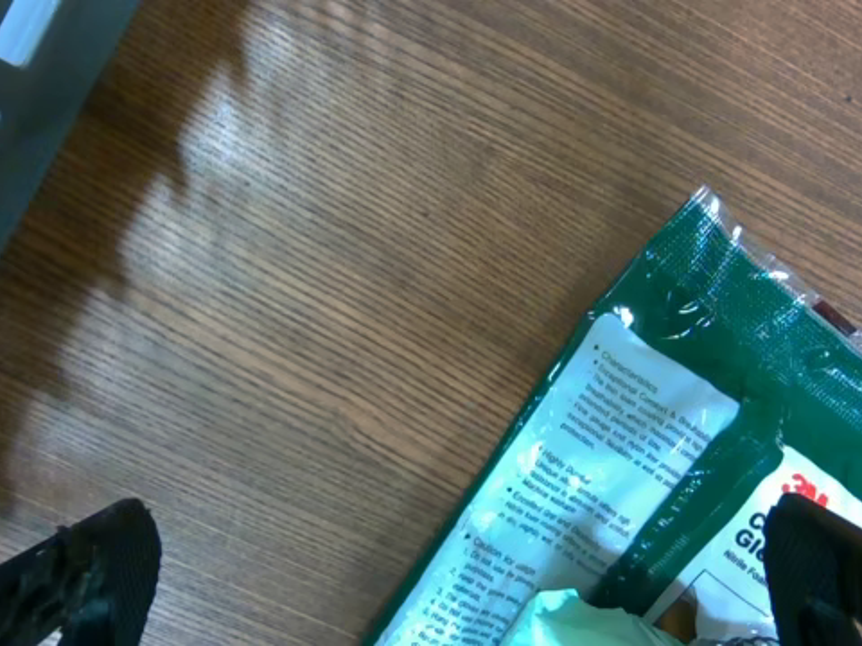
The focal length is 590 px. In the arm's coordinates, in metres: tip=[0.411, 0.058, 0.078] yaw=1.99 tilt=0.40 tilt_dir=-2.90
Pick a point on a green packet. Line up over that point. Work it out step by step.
Green packet: at (717, 401)
Where the gripper would land: (436, 414)
Offset right in the image ≈ 0.086 m
Offset up in the image ≈ 0.007 m
Image right, in the arm's axes = (cos(yaw), sin(yaw)) = (cos(1.99), sin(1.99)) = (-0.407, 0.913)
Image up, in the arm's axes = (-sin(yaw), cos(yaw)) = (-0.913, -0.407)
Move = offset right × image right + offset up × image up = 0.086 × (-0.407, 0.913) + 0.007 × (-0.913, -0.407) = (-0.041, 0.076) m
Goal = tip + move = (0.411, 0.058) + (-0.041, 0.076) = (0.370, 0.134) m
Distance to move = √((-0.041)² + 0.076²) = 0.086 m
Already lined up (within 0.02 m)? 0.086 ≥ 0.02, so no
